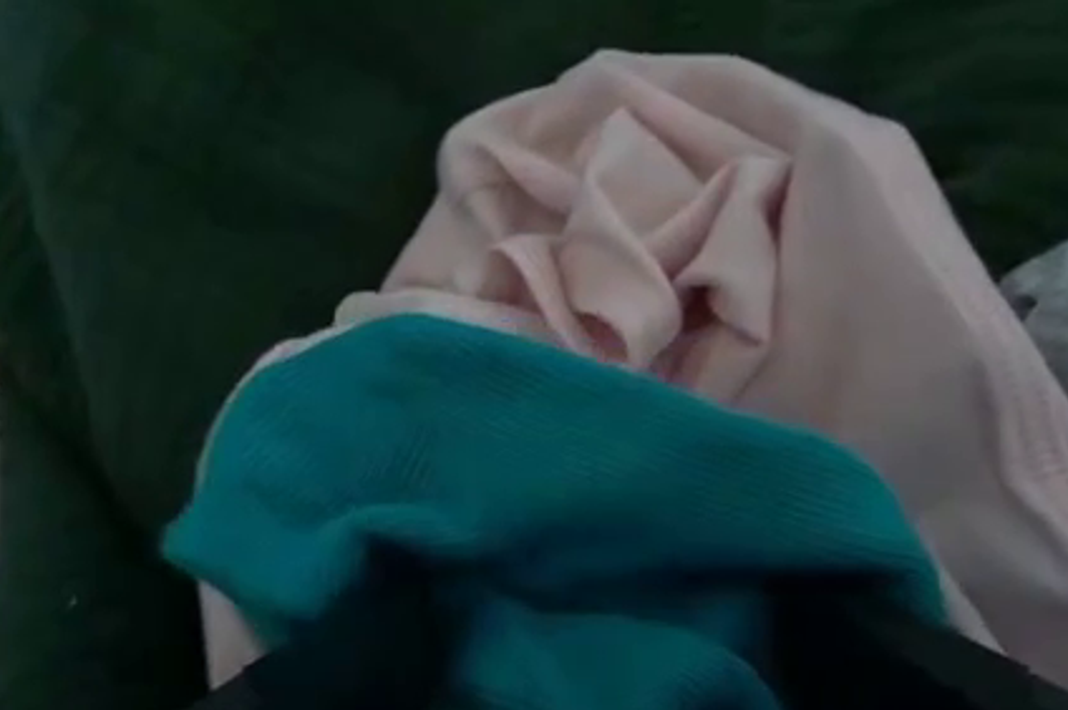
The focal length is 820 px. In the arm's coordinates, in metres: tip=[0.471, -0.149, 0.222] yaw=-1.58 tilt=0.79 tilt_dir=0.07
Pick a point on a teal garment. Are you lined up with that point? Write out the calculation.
Teal garment: pixel (542, 540)
Spot straight below the gripper: (599, 595)
Gap right in the image ≈ -0.007 m
Gap up in the image ≈ 0.002 m
Image right, in the arm's axes = (cos(yaw), sin(yaw)) = (cos(-1.58), sin(-1.58)) = (-0.009, -1.000)
Image up, in the arm's axes = (-sin(yaw), cos(yaw)) = (1.000, -0.009)
Move = gap right * image right + gap up * image up = -0.007 * (-0.009, -1.000) + 0.002 * (1.000, -0.009) = (0.002, 0.007) m
Goal = tip + move = (0.471, -0.149) + (0.002, 0.007) = (0.473, -0.142) m
Distance to move = sqrt(0.002^2 + 0.007^2) = 0.007 m
Lined up (within 0.02 m)? 0.007 < 0.02, so yes
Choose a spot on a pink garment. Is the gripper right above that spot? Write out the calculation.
Pink garment: pixel (719, 230)
Spot straight below the gripper: (599, 595)
Gap right in the image ≈ 0.020 m
Gap up in the image ≈ 0.052 m
Image right, in the arm's axes = (cos(yaw), sin(yaw)) = (cos(-1.58), sin(-1.58)) = (-0.009, -1.000)
Image up, in the arm's axes = (-sin(yaw), cos(yaw)) = (1.000, -0.009)
Move = gap right * image right + gap up * image up = 0.020 * (-0.009, -1.000) + 0.052 * (1.000, -0.009) = (0.052, -0.020) m
Goal = tip + move = (0.471, -0.149) + (0.052, -0.020) = (0.523, -0.169) m
Distance to move = sqrt(0.052^2 + (-0.020)^2) = 0.056 m
Lined up (within 0.02 m)? 0.056 >= 0.02, so no
